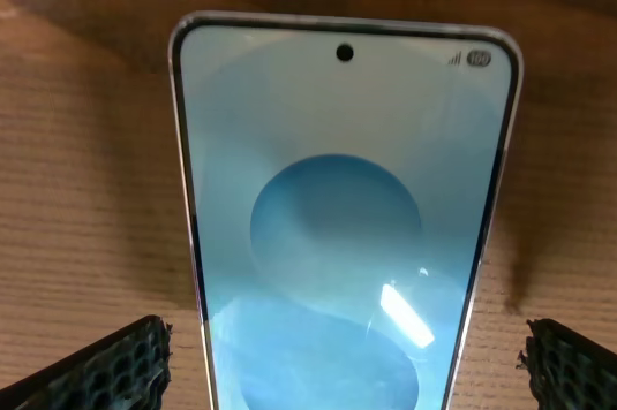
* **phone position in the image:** 344,196
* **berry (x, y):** Not in view
